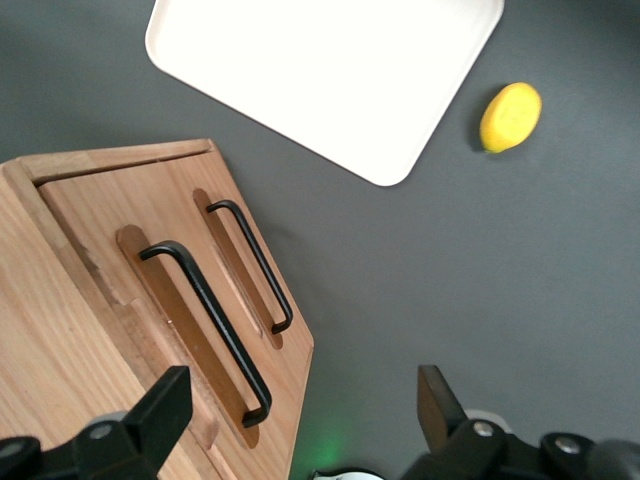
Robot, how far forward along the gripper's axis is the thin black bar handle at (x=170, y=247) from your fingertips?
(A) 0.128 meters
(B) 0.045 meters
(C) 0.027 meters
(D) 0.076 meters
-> A
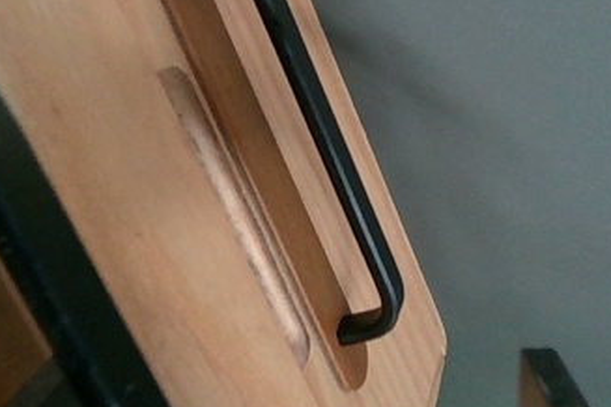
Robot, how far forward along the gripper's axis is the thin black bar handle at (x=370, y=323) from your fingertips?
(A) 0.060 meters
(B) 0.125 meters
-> B
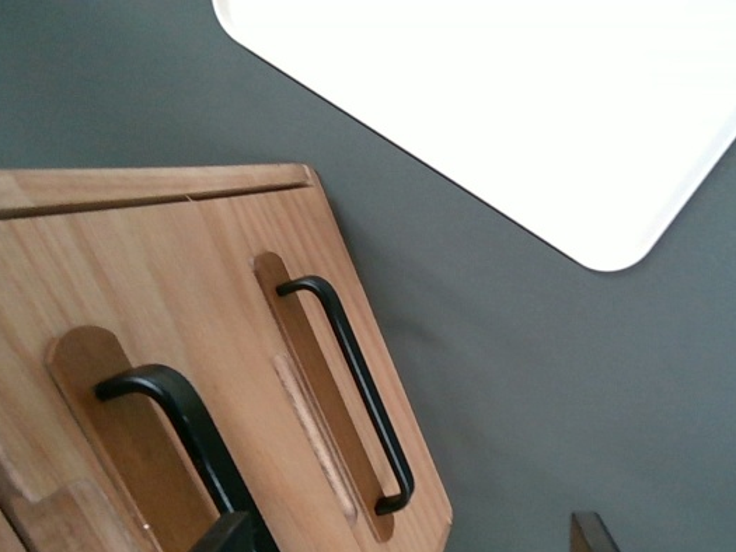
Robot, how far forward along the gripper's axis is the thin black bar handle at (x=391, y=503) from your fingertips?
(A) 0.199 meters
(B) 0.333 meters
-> A
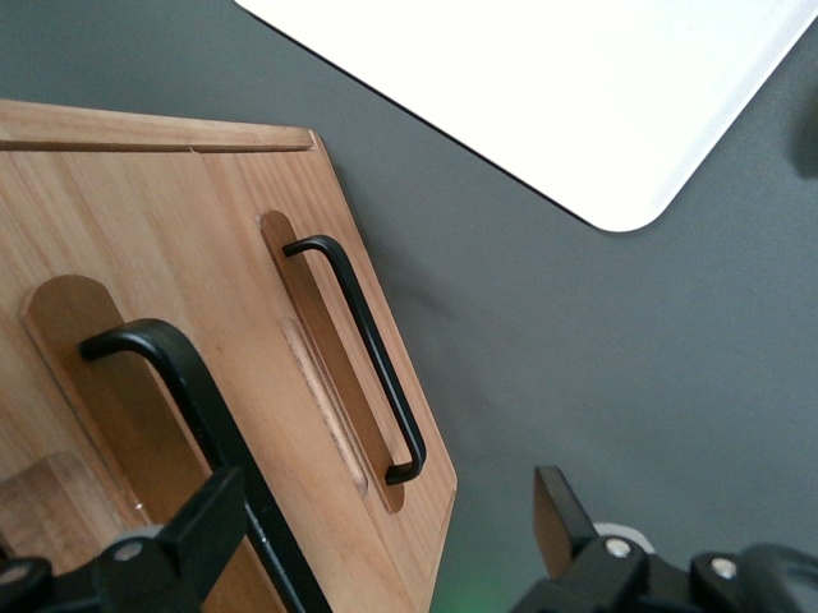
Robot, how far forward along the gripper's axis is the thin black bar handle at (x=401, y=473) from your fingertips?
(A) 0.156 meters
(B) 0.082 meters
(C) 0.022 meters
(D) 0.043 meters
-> A
